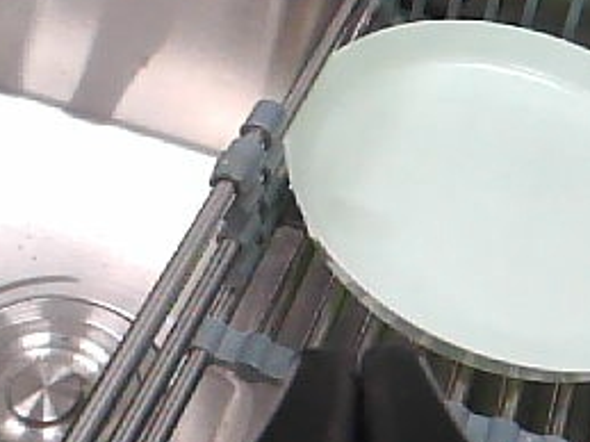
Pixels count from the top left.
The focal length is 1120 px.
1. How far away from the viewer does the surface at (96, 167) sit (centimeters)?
60.1 cm.
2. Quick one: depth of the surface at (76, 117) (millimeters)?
624 mm.
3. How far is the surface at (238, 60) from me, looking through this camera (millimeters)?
560 mm.
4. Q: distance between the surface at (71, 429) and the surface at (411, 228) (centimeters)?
16.1 cm.
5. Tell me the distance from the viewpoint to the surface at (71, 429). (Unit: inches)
11.6 in.
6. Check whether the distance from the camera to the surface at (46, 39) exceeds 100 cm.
Nope.
